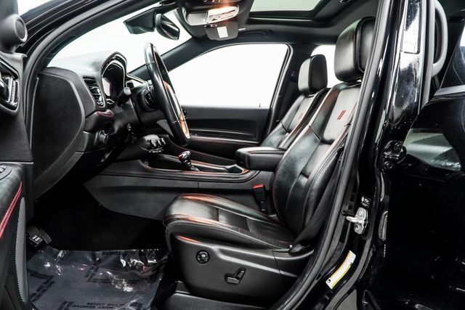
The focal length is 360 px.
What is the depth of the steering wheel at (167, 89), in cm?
130.2
